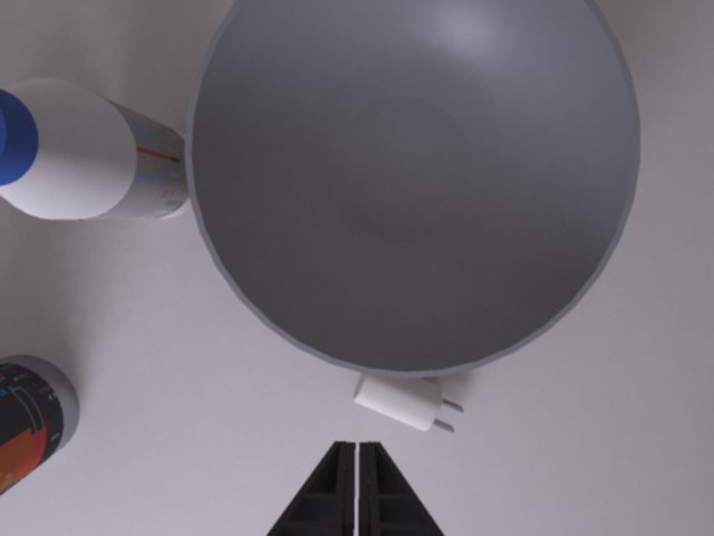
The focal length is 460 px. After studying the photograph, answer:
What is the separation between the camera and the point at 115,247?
0.875ft

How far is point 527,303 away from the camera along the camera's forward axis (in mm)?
223

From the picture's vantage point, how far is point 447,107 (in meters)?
0.251

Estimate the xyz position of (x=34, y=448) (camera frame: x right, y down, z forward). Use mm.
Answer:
(-167, 93, 240)

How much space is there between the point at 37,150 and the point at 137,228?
0.126 meters

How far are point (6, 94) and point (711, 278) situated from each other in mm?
334

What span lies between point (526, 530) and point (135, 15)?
1.223 feet

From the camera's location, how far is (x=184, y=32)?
25.3 centimetres

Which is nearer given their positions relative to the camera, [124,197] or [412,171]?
[124,197]

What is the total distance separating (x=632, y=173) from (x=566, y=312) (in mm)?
65

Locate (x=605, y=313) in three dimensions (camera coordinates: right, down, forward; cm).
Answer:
(14.2, 2.6, 26.6)

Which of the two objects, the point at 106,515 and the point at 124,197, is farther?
the point at 106,515

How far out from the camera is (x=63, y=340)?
27.3 centimetres

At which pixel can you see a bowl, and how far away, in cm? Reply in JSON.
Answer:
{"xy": [412, 172], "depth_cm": 25.5}

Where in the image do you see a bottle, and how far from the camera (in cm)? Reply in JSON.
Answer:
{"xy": [86, 155], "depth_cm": 15.9}

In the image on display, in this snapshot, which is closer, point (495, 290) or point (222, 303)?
point (495, 290)

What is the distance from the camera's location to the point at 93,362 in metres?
0.274

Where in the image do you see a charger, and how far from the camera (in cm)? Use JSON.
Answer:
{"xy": [404, 400], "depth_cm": 25.1}

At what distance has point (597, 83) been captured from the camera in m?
0.207

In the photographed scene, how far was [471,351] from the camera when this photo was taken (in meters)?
0.216
